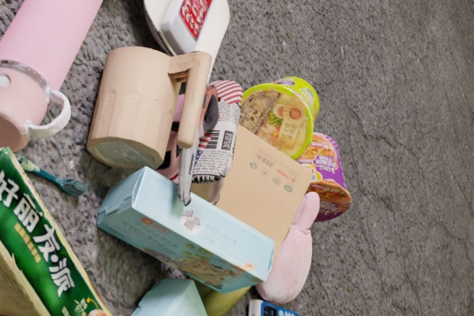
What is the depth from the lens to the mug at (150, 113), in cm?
81.2
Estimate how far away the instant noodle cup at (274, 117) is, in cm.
110.5
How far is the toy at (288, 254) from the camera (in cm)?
108.1
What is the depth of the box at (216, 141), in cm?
94.1
